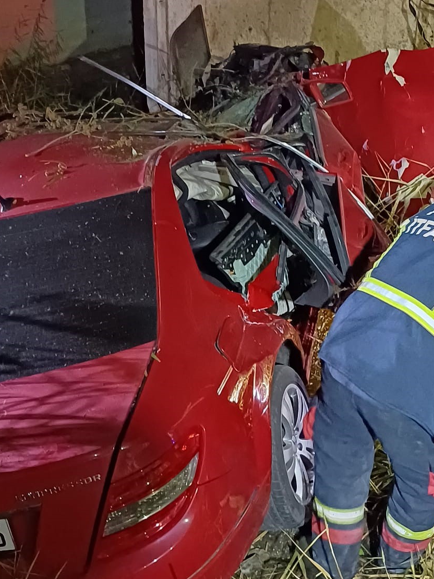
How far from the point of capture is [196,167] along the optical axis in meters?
3.40

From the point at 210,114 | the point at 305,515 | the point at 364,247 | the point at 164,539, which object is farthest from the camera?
the point at 210,114

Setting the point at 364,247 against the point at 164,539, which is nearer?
the point at 164,539

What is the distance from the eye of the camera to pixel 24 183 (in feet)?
9.48

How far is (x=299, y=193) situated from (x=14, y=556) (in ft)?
6.55

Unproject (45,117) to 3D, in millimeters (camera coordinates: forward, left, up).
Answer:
(4259, 995, 1004)

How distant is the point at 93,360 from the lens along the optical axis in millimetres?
2316

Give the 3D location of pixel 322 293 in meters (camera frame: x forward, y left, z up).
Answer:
(3.30, -0.49, -0.02)

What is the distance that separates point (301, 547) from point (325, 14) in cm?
456

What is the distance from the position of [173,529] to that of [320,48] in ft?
13.5

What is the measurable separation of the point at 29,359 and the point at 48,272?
0.36 m

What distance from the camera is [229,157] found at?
117 inches

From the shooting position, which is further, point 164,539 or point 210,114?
point 210,114

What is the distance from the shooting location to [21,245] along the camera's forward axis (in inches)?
105

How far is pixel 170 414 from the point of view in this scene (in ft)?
7.04

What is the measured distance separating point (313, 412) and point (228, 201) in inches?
41.5

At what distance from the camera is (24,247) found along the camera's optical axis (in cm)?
266

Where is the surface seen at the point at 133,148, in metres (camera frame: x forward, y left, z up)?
(3.01, 0.34, 0.59)

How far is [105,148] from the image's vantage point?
3.02 metres

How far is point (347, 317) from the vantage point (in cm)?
250

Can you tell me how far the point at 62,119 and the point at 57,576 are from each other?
103 inches

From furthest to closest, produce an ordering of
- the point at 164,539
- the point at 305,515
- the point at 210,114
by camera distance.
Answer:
1. the point at 210,114
2. the point at 305,515
3. the point at 164,539

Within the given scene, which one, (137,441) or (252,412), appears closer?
(137,441)
